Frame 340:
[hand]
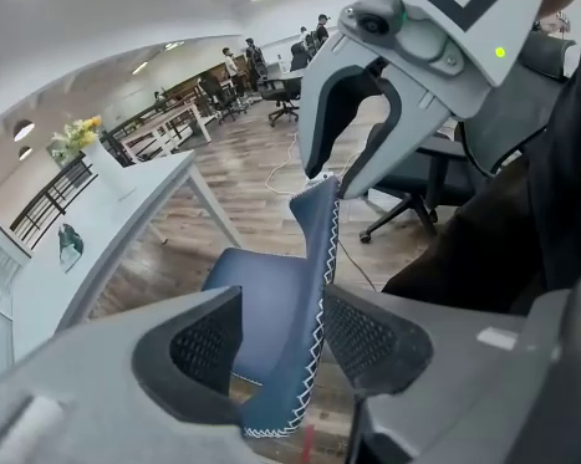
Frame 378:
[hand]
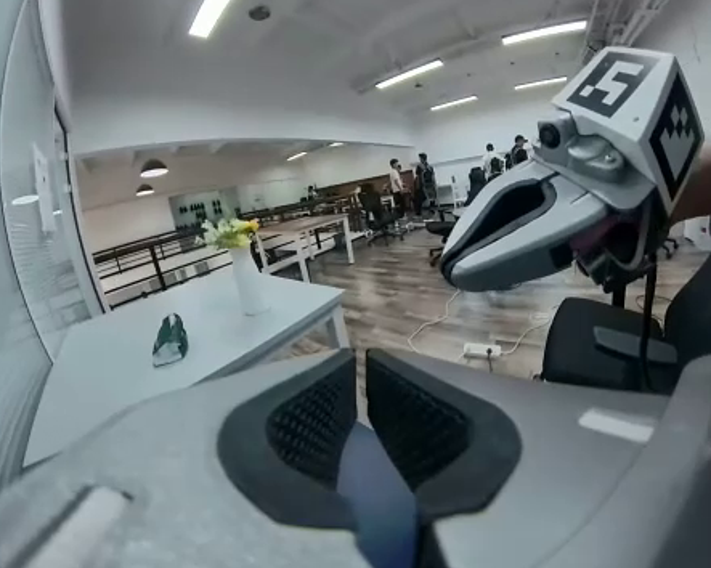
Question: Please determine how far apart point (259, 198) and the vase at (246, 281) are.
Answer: 453.5 centimeters.

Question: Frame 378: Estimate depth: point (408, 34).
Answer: 249.8 centimeters.

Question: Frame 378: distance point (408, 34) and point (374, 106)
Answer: 215.4 centimeters.

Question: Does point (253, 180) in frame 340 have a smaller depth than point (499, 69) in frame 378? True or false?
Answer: True.

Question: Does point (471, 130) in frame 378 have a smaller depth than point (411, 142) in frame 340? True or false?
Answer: False.

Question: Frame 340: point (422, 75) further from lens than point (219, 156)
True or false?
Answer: False.

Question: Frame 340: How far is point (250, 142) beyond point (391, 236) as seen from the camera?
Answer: 131.2 centimeters.

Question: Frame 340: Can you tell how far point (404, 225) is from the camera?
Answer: 103.3 centimeters.

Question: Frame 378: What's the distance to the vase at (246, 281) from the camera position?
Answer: 76.0 centimeters.

